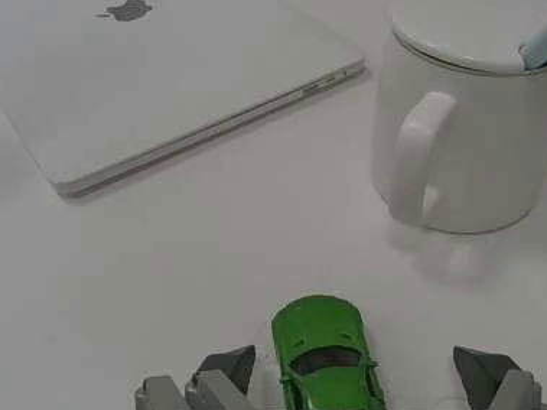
I'd like the distance from the camera to the green toy car at pixel (x=328, y=354). Answer: About 20.6 cm.
Tell me if the spot at pixel (x=344, y=176) is farther away than the worktop at pixel (x=91, y=318). Answer yes or no. Answer: Yes.
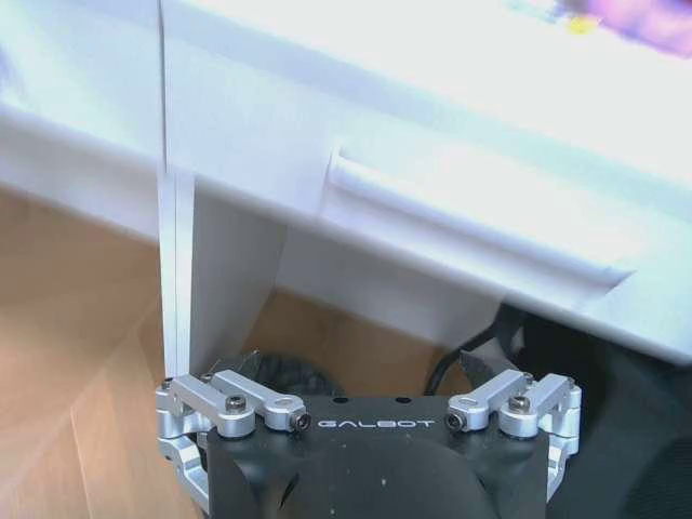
I'd like the distance from the camera to the spot at pixel (x=585, y=258). Answer: About 33.5 cm.
